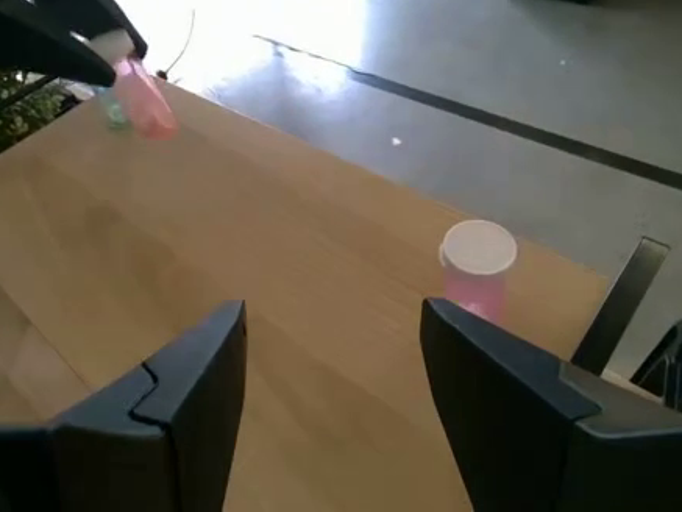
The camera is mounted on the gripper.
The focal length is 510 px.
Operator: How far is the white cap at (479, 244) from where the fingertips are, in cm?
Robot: Approx. 10.0 centimeters.
